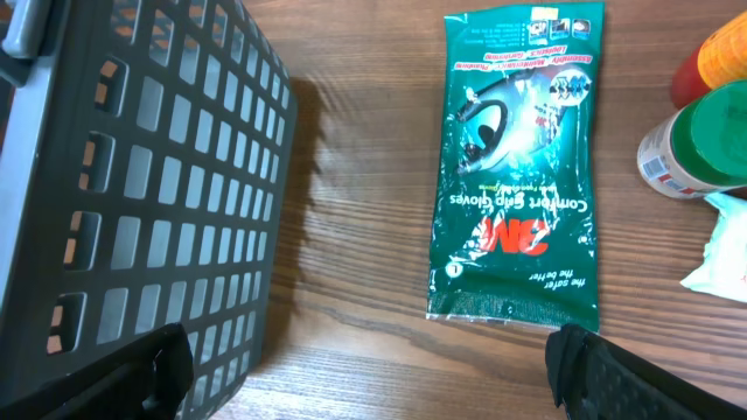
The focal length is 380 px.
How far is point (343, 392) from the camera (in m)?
0.369
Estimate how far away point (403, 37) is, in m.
0.396
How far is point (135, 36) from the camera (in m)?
0.179
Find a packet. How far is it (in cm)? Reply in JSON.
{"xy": [515, 225], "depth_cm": 33.1}
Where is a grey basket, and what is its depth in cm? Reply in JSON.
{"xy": [152, 121], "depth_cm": 19.7}
